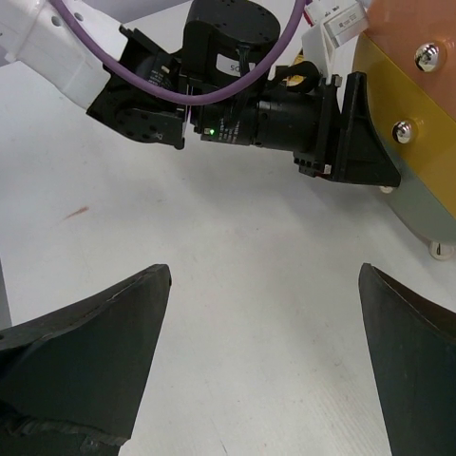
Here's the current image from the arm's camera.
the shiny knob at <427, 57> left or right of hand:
right
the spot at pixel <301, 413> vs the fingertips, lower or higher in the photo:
lower
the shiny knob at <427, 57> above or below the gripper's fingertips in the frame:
above
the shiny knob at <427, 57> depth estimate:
275 millimetres
